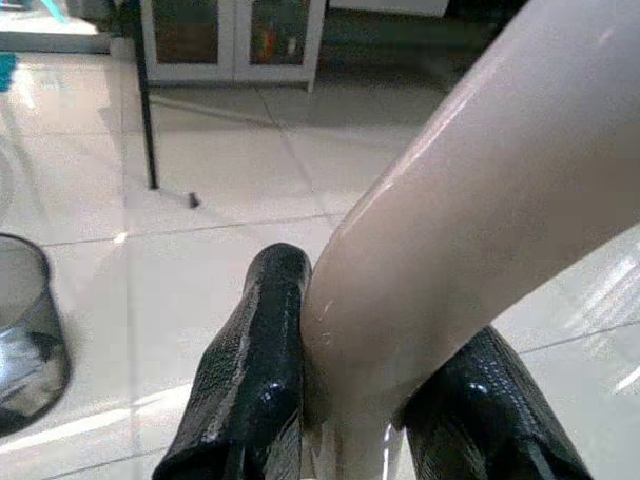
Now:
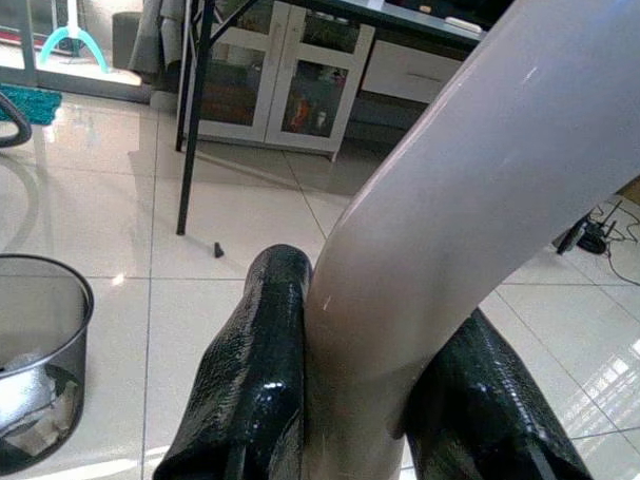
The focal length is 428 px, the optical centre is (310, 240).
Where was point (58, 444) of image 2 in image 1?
[53, 403]
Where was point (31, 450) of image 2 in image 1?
[25, 412]
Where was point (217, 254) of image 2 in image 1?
[194, 205]
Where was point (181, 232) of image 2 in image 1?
[155, 186]
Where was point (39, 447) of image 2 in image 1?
[33, 408]
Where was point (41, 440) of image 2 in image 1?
[34, 402]
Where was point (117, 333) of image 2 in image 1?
[99, 294]
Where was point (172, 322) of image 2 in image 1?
[152, 276]
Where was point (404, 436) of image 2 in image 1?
on the gripper
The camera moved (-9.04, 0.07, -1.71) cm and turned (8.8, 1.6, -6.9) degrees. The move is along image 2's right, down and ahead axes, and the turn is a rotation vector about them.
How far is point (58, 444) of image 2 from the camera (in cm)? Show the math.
In image 1: (53, 403)
Lens distortion: small
Corrected for the turn = (53, 403) rotated by (-8.8, -1.6, 6.9) degrees = (-6, 450)
Disparity in x = -6 − 58 = -64 px
Pixels from centre = -6 − 310 = -316 px
Depth = (focal length × move right − pixels from centre × move ahead) ÷ disparity = (428 × (-9.04) − (-316) × (-1.71)) ÷ (-64) = (-3869.12 − 540.36) ÷ (-64) = -4409.48 ÷ (-64) = 68.9 cm
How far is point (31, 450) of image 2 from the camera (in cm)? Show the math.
In image 1: (25, 412)
Lens distortion: small
Corrected for the turn = (25, 412) rotated by (-8.8, -1.6, 6.9) degrees = (-39, 457)
Disparity in x = -39 − 31 = -70 px
Pixels from centre = -39 − 310 = -349 px
Depth = (focal length × move right − pixels from centre × move ahead) ÷ disparity = (428 × (-9.04) − (-349) × (-1.71)) ÷ (-70) = (-3869.12 − 596.79) ÷ (-70) = -4465.91 ÷ (-70) = 63.8 cm
